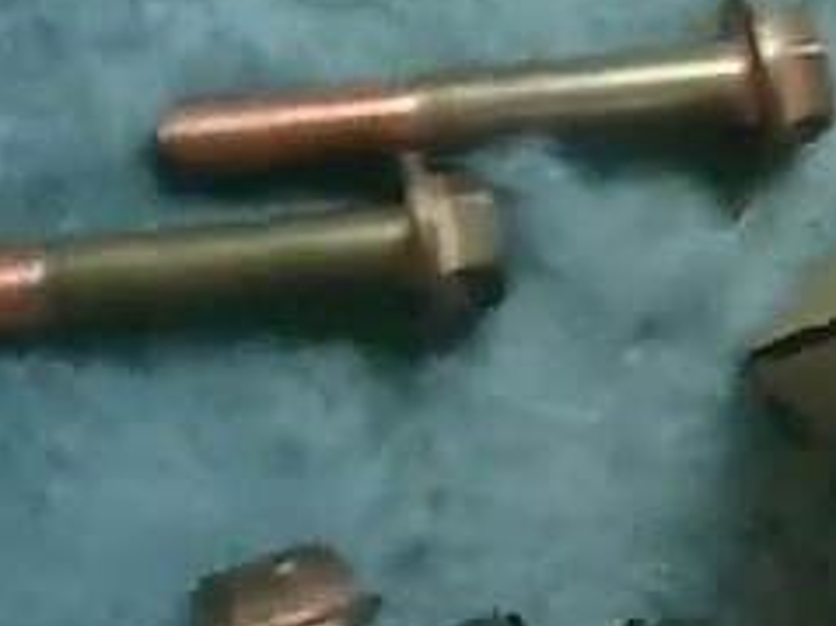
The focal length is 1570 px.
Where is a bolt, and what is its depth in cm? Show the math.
Position in the image: (757, 78)
Endpoints: (195, 100), (827, 68)
Apparent size = sqrt((827 - 195)^2 + (100 - 68)^2) = 633 px
Real size: about 7.0 cm
Distance from the camera = focal length * real size / apparent size = 1570 * 7.0 / 633 = 17.4 cm
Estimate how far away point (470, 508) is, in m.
0.178
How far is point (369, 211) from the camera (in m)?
0.169
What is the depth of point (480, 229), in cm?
16.7
